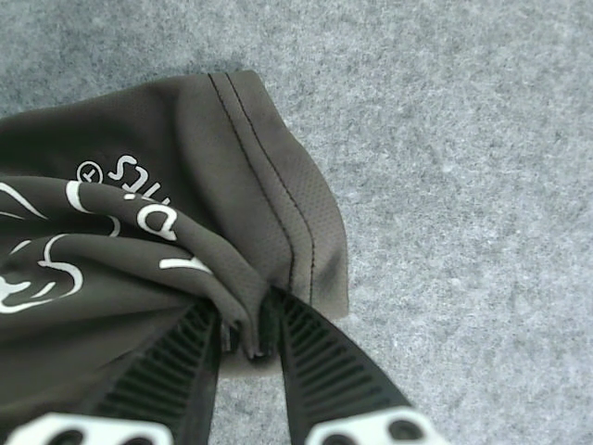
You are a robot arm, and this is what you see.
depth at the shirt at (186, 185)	15.2 centimetres
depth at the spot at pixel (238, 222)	14.1 centimetres
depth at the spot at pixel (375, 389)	8.7 centimetres
